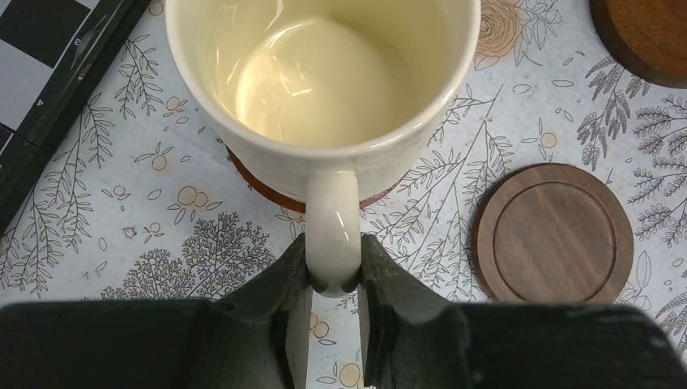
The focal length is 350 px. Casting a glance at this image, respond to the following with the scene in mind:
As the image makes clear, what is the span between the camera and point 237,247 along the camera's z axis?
0.19 metres

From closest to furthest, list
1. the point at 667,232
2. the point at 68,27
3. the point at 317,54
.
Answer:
the point at 317,54 → the point at 68,27 → the point at 667,232

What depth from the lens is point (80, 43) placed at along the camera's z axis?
0.568 feet

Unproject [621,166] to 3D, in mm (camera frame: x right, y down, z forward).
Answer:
(160, -18, 200)

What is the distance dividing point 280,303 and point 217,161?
13.9cm

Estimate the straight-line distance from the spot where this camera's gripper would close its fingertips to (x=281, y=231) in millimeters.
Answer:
54

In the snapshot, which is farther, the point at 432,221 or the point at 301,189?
the point at 432,221

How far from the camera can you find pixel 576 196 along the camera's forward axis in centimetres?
19.3

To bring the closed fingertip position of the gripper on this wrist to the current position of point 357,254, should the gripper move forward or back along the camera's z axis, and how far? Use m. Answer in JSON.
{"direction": "back", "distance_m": 0.043}

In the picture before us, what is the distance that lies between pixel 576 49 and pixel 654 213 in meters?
0.10

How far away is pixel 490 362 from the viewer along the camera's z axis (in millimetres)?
31

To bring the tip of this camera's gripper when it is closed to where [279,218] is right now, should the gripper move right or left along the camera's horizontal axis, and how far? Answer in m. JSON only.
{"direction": "left", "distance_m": 0.034}

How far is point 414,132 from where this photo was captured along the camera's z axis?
3.78 inches

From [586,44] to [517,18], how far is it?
43 millimetres

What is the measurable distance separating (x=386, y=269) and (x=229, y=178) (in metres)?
0.12

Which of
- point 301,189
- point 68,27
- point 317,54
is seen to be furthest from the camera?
point 68,27

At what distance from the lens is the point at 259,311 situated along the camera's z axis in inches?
2.63

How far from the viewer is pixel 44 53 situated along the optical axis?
17.2 cm

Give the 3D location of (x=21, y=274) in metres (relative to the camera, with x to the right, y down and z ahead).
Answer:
(-0.175, 0.041, 0.187)

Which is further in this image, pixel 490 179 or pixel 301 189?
pixel 490 179

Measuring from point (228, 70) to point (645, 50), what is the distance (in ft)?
0.73

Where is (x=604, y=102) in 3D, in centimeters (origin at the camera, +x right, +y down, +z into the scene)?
(15.2, -5.6, 20.1)

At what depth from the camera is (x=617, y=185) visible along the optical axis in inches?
7.83

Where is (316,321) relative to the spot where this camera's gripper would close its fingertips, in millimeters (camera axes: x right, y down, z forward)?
(-14, 49, 41)

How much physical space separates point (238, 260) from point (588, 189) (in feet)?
0.65

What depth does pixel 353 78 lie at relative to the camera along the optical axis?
0.466 feet
